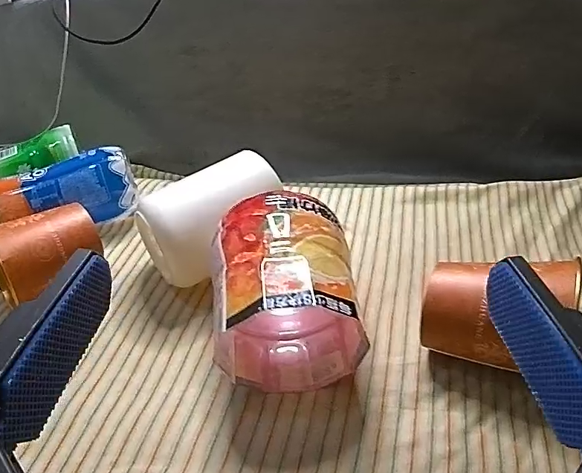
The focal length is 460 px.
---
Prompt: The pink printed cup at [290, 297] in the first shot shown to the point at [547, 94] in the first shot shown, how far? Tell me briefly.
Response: Straight line: 35.0 centimetres.

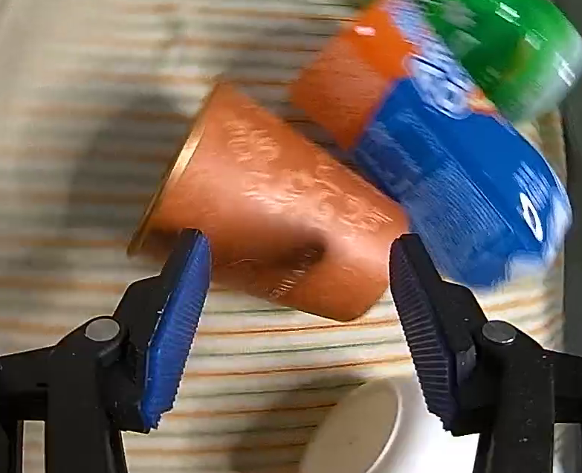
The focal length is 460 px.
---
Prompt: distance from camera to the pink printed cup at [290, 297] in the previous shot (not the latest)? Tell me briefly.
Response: I'd say 21.2 centimetres.

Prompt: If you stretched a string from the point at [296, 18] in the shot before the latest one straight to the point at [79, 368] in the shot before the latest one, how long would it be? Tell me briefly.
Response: Best guess: 35.1 centimetres.

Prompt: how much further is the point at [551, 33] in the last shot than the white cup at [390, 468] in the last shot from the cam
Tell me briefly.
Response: About 2.3 centimetres further away.

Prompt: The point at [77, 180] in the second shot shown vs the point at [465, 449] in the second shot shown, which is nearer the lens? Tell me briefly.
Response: It's the point at [465, 449] in the second shot shown.

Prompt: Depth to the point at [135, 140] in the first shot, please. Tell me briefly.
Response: Around 51.0 centimetres.

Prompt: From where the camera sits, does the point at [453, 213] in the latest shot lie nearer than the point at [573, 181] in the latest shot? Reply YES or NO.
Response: YES

